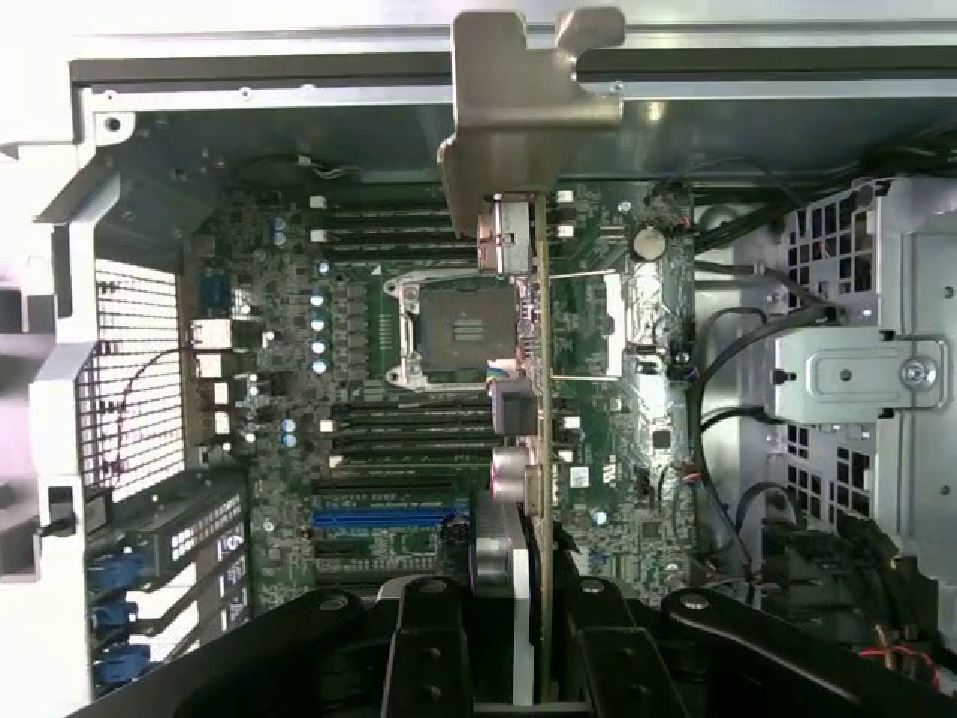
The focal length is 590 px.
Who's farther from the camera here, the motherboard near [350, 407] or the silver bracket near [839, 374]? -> That would be the motherboard.
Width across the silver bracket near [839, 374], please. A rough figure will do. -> My estimate is 5 centimetres.
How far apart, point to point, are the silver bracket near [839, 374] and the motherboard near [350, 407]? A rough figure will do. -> That's roughly 27 centimetres.
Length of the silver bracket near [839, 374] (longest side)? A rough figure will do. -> I'd say 9 centimetres.
